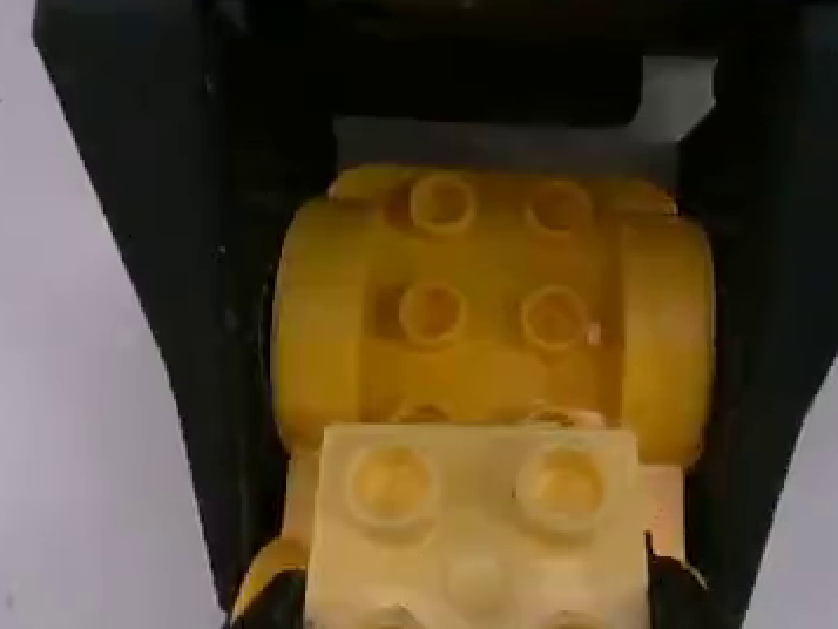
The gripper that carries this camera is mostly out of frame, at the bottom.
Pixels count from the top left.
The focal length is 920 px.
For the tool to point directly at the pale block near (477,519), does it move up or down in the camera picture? Needs to go up.
